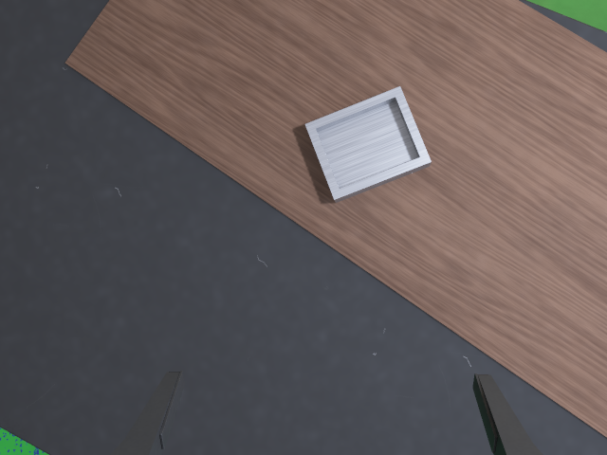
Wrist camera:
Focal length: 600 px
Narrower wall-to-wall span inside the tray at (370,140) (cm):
5 cm
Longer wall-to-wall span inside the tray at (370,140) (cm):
7 cm
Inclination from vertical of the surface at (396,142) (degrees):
90°
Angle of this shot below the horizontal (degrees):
81°
